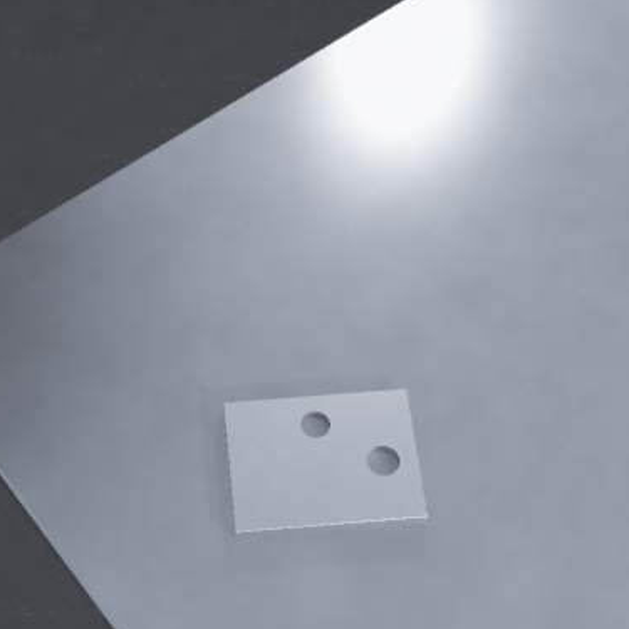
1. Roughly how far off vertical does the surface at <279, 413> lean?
~90 degrees
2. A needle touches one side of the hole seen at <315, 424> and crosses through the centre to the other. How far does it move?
~0.018m
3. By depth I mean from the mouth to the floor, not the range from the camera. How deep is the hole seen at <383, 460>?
~0.009m
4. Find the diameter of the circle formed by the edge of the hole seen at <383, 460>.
~0.020m
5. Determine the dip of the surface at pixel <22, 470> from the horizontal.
~0 degrees
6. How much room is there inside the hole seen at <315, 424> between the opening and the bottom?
~0.009m
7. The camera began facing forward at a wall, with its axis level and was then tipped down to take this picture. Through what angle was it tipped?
~59 degrees
